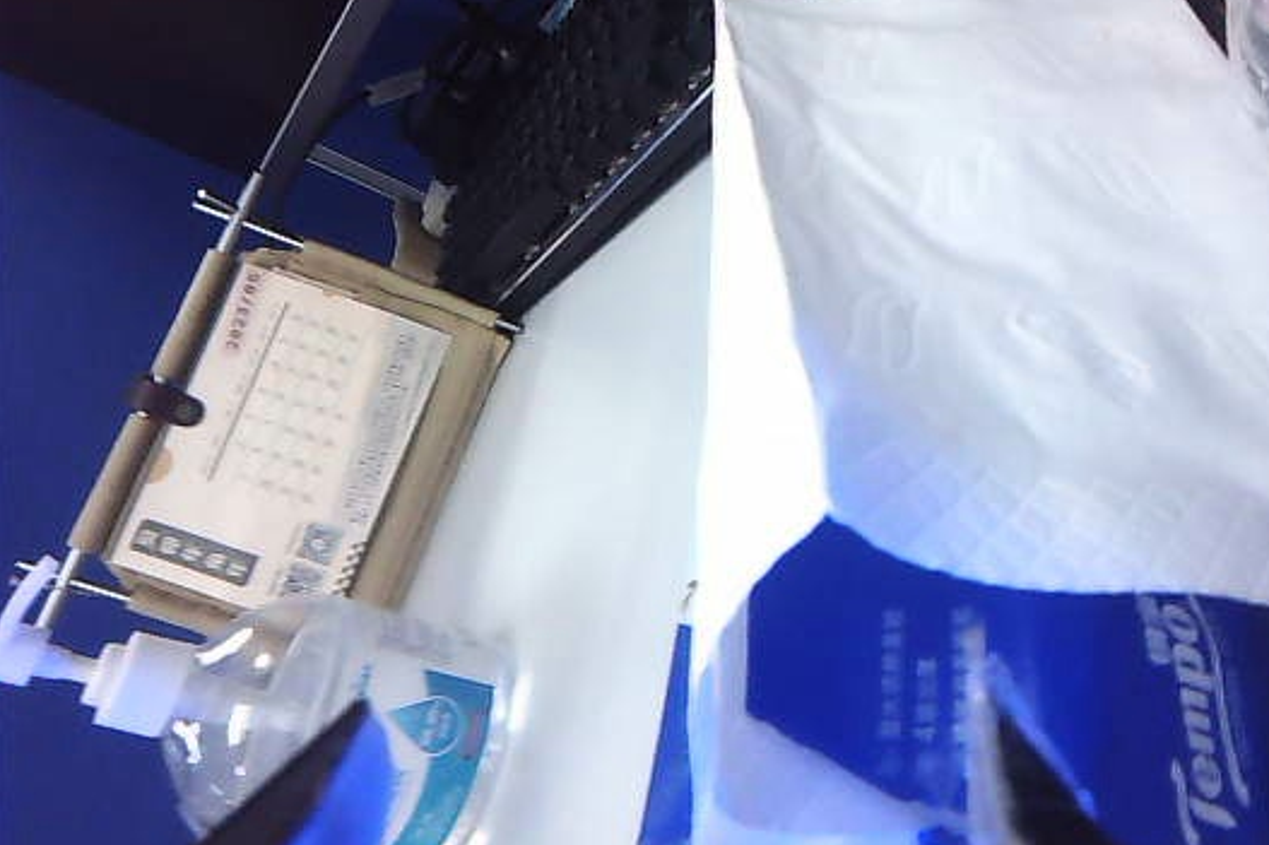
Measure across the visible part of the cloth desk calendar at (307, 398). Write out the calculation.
Actual size ≈ 19.6 cm
Edge pixels: (210, 628), (365, 262)
Size in pixels = sqrt((365 - 210)^2 + (628 - 262)^2) = 397 px
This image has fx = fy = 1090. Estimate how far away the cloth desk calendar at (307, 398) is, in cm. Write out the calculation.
Depth = focal length * actual size / size in pixels = 1090 * 19.6 / 397 = 53.8 cm
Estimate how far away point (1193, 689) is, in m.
0.153
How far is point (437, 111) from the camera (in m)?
0.690
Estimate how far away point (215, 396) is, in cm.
56.2
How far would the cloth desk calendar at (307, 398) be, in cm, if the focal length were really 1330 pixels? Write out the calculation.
Depth = focal length * actual size / size in pixels = 1330 * 19.6 / 397 = 65.7 cm
